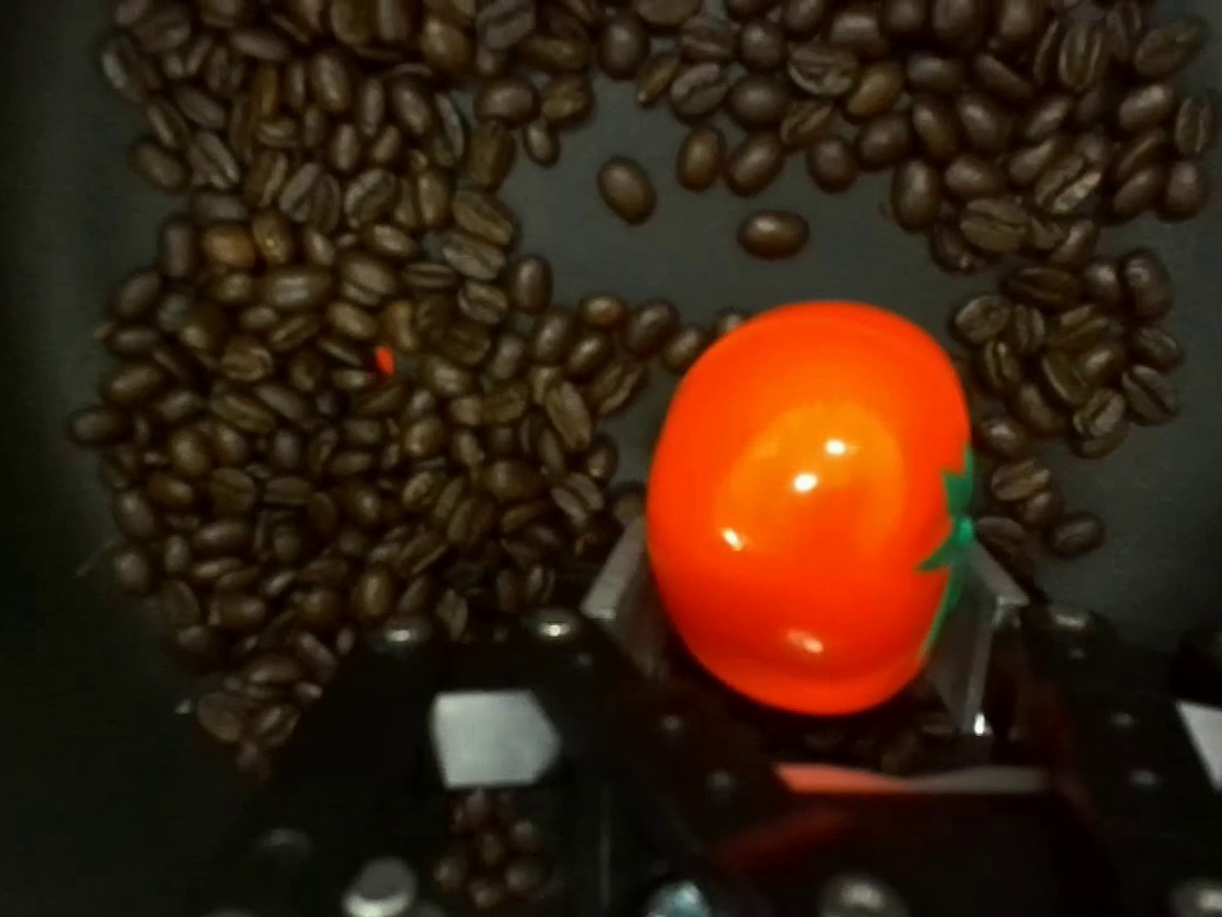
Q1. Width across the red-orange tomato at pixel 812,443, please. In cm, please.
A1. 4.3 cm.

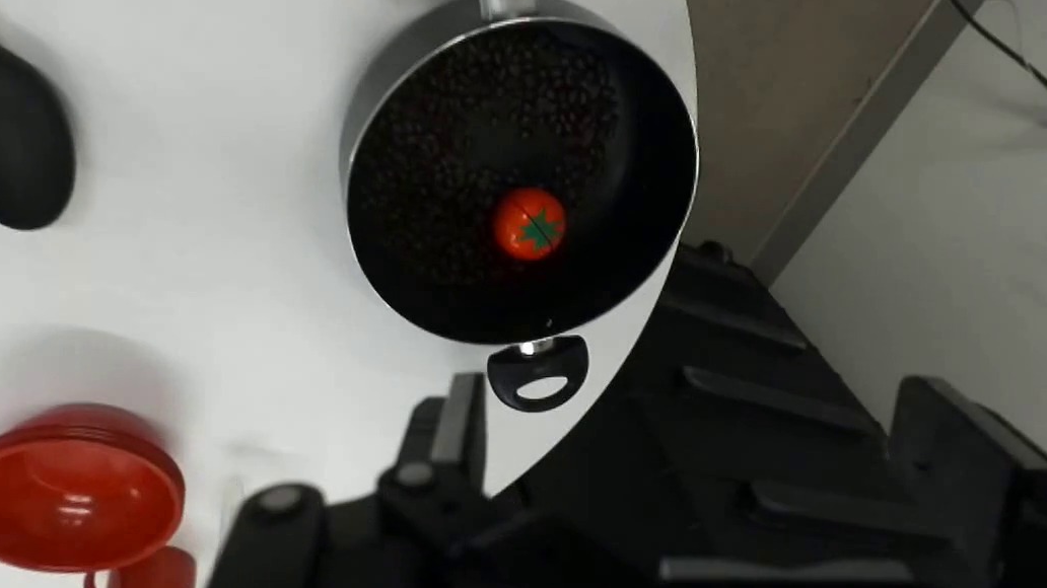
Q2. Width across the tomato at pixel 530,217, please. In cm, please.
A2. 5.8 cm.

